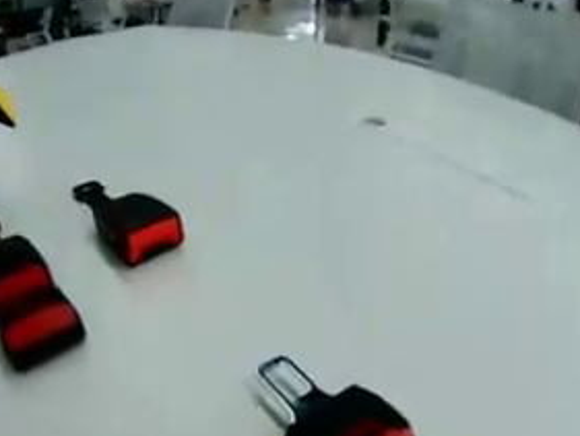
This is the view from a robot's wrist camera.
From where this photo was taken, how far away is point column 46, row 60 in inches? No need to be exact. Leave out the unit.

46

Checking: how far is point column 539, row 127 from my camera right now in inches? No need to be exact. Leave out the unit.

31

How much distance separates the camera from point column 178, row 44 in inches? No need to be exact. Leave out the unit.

50

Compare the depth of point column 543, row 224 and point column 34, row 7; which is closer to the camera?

point column 543, row 224

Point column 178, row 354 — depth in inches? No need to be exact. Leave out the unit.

9

